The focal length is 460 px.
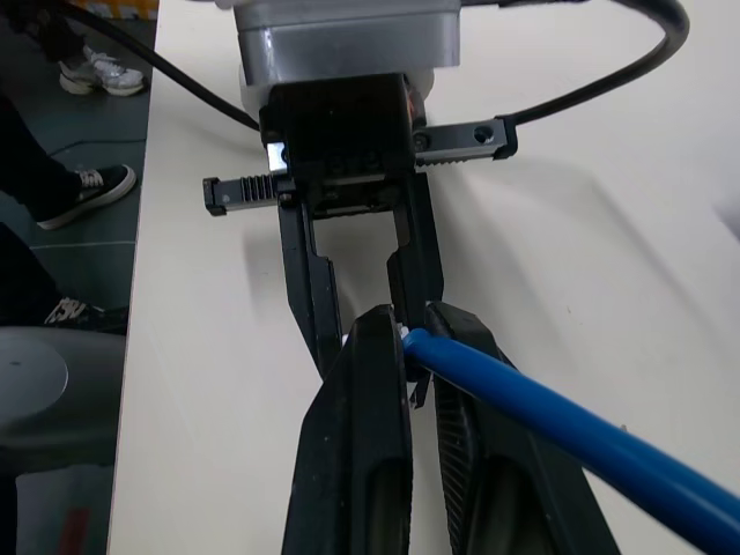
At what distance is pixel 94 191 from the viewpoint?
106.0cm

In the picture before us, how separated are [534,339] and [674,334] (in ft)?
0.184

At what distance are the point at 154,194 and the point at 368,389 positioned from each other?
18.8cm

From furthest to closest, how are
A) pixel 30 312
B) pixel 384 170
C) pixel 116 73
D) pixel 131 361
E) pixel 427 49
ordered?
pixel 116 73
pixel 30 312
pixel 131 361
pixel 384 170
pixel 427 49

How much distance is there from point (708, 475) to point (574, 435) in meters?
0.140

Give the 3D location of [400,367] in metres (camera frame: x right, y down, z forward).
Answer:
(0.006, 0.014, 0.072)

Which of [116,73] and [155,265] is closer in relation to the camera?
[155,265]

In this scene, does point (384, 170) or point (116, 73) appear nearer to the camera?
point (384, 170)

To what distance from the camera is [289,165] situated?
13.1cm

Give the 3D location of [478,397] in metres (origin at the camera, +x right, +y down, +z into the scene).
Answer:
(0.016, 0.017, 0.064)

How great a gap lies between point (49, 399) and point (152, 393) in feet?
0.615

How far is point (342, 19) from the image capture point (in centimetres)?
8.7

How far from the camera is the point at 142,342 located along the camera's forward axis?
177 millimetres

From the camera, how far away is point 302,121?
0.130 meters

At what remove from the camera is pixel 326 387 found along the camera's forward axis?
0.234ft

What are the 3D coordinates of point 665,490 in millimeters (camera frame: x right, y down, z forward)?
(32, 22, 47)

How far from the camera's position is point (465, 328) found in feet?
0.264

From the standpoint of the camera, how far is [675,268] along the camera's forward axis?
0.633ft

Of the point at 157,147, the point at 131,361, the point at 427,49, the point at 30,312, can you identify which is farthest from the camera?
the point at 30,312

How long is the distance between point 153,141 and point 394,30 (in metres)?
0.185

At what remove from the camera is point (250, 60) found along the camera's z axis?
0.091 metres

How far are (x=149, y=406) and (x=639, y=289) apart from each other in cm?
19.8
